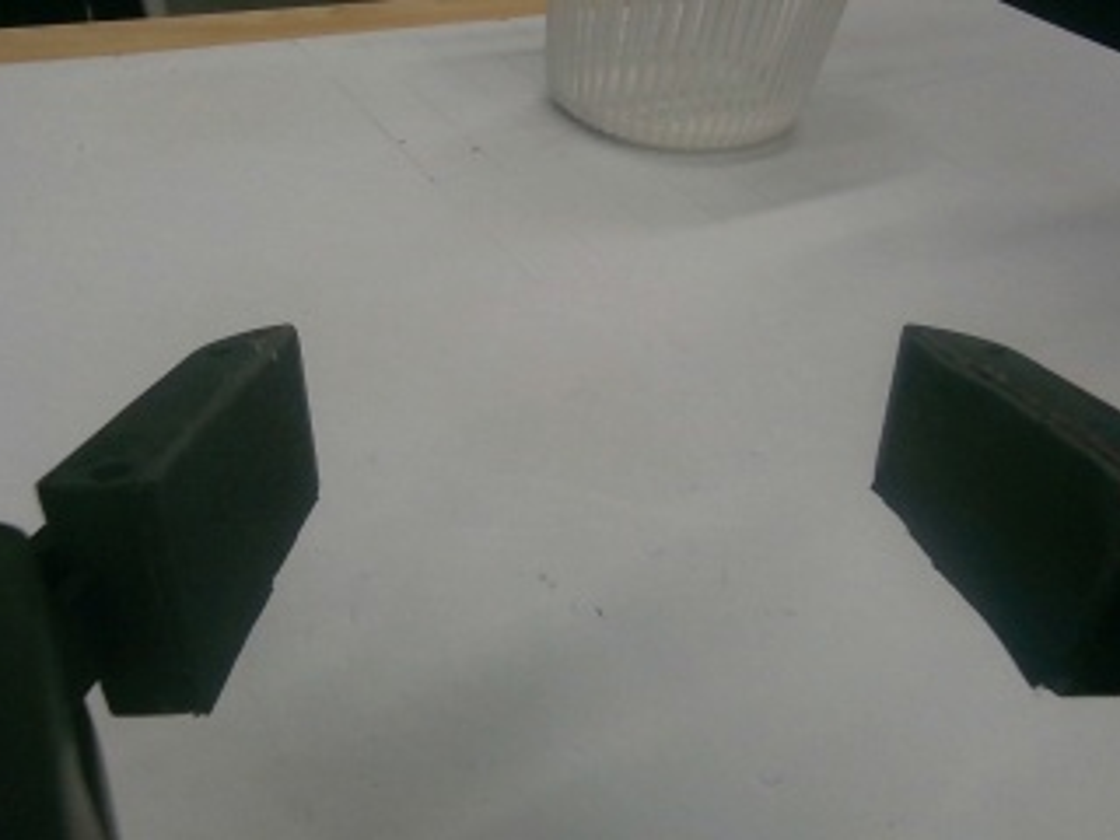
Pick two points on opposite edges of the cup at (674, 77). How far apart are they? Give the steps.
True size ≈ 11.8 cm
Opposite edges: (547, 77), (813, 77)
Size in the image = 813 − 547 = 266 px
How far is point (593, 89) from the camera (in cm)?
32.2
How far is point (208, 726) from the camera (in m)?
0.141
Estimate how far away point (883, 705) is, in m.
0.162
